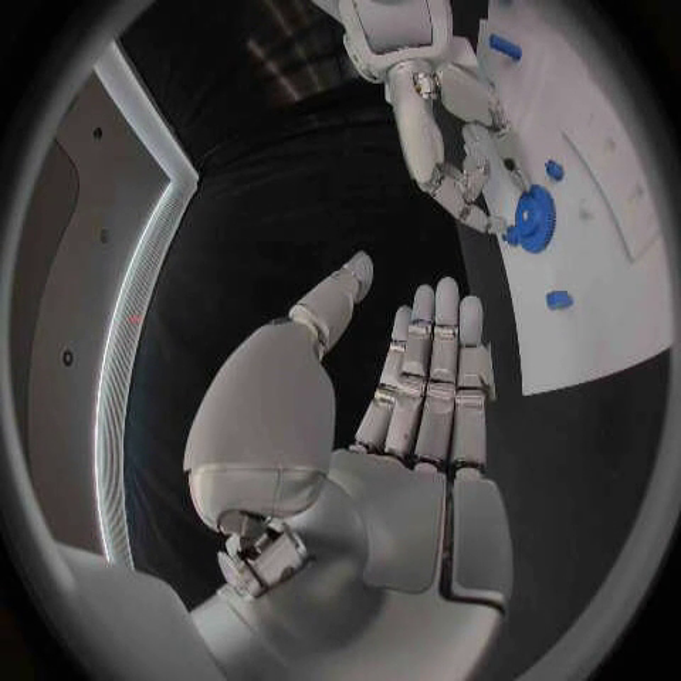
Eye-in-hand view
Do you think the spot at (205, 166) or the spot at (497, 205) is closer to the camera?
spot at (497, 205)
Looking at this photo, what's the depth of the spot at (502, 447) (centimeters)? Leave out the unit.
20.1
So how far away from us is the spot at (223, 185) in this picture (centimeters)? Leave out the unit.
111.4
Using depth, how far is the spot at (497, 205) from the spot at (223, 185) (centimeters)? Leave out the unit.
165.7
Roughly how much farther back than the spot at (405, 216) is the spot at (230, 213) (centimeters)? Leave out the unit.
22.0
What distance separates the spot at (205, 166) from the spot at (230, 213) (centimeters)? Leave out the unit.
88.6
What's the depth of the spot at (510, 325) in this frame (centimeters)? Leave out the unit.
20.8
